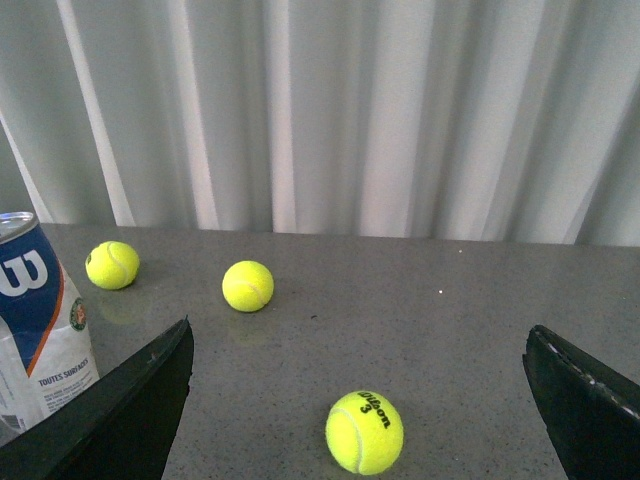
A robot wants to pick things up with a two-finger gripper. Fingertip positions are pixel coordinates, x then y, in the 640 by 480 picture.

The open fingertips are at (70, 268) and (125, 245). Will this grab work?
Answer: No

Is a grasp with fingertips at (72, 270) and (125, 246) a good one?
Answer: No

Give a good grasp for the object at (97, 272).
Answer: [[85, 278], [139, 253]]

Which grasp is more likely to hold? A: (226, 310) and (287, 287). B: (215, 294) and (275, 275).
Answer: B

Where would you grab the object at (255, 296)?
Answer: [[216, 288], [279, 287]]

